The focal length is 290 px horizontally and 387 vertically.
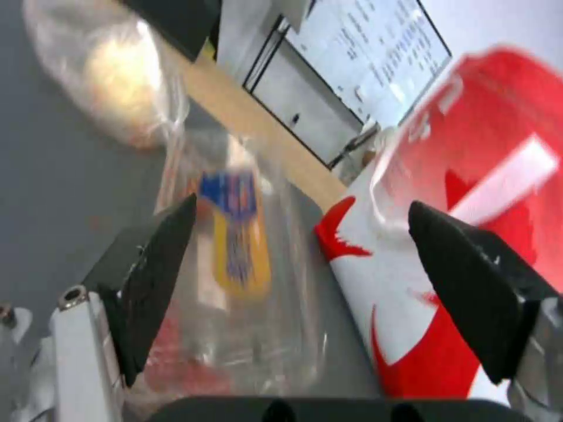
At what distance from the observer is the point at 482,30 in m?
2.818

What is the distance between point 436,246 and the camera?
0.356 ft

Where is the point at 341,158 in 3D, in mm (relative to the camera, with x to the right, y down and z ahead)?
(530, -361, 2520)

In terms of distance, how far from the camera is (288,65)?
2.937 metres

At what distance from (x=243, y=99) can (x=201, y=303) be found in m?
0.479

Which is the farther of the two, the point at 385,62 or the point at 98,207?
the point at 385,62

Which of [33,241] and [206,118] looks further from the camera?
[206,118]

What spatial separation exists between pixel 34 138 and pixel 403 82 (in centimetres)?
334.8

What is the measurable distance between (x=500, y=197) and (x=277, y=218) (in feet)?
0.810

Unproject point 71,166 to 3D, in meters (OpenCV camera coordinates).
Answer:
(-0.156, -0.026, 0.211)

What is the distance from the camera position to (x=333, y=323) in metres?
0.344

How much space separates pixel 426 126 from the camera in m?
0.309

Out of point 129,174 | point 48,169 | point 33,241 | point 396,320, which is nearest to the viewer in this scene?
point 33,241

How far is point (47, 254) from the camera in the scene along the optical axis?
0.166 metres

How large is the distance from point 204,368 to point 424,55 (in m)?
3.379

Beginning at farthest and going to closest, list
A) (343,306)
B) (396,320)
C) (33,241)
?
(343,306) > (396,320) > (33,241)

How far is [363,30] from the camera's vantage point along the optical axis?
2.725 meters

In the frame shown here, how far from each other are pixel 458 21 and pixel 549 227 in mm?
3262

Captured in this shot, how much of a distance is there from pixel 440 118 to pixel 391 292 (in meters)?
0.149

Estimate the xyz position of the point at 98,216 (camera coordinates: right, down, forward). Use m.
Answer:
(-0.131, 0.002, 0.203)

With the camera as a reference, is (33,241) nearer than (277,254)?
Yes

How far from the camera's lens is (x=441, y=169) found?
0.935ft

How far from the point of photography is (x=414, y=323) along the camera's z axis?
0.290 meters
